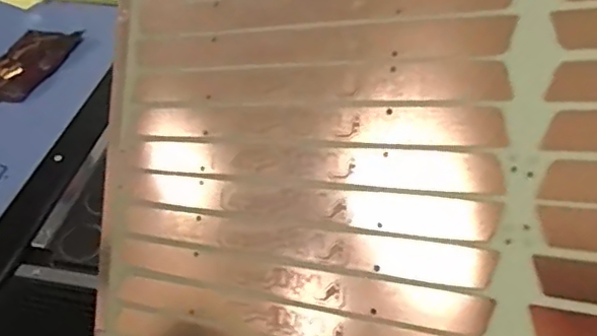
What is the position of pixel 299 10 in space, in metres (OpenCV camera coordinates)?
(0.000, -0.069, 0.276)

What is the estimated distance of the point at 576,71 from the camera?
0.22m

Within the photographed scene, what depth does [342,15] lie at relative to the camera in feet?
0.87

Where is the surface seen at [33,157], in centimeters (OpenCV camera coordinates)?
(-26.5, -1.0, 61.8)

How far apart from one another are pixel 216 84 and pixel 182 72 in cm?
2.0

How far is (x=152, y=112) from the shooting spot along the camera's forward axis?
312 millimetres

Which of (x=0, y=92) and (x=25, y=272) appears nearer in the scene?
(x=25, y=272)

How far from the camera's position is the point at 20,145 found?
624mm

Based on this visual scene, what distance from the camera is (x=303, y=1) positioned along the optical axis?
0.28 meters

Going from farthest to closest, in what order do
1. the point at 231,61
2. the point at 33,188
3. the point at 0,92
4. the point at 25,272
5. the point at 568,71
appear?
the point at 0,92
the point at 33,188
the point at 25,272
the point at 231,61
the point at 568,71

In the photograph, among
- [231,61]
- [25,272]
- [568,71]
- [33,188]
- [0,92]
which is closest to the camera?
[568,71]

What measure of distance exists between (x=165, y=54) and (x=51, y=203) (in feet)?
1.07

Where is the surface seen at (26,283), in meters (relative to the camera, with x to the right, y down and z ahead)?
(-0.220, 0.093, 0.499)

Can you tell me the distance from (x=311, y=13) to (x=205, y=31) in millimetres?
56

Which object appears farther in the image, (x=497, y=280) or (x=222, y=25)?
(x=222, y=25)

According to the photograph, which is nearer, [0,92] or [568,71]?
[568,71]

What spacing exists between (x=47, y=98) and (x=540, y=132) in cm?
60.4

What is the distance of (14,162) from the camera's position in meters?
0.61

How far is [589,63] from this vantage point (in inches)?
8.55

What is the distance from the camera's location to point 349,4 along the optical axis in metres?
0.26

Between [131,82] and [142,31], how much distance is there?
2.6 cm

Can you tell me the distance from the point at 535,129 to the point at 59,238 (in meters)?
0.44

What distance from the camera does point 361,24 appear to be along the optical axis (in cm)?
26.1
